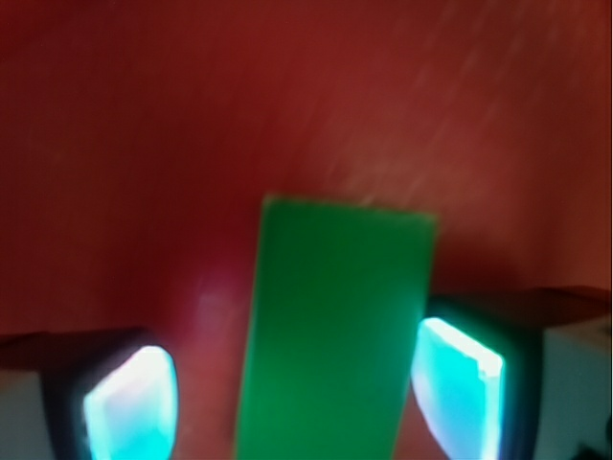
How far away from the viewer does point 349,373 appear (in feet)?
0.264

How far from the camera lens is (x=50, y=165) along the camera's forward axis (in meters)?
0.082

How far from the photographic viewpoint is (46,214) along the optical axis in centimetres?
8.3

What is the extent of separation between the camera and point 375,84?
0.078 meters

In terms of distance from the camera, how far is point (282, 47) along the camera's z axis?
0.077 meters

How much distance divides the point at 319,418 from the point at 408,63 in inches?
3.71

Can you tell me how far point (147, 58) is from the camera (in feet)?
0.256

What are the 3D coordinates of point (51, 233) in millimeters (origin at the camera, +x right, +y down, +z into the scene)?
(-67, 0, 84)

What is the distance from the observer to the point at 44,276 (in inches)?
3.36

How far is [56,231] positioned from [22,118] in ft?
0.108

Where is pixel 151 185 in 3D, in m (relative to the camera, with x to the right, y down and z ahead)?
(-0.037, -0.013, 0.082)

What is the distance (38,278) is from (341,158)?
9.1 centimetres

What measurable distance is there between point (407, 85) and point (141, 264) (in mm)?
83

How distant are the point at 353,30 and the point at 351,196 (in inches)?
1.64

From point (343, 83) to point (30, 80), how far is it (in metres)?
0.085

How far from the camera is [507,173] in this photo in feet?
0.260

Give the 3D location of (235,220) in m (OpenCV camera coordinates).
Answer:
(-0.015, -0.004, 0.082)

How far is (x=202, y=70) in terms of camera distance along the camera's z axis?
0.257 feet
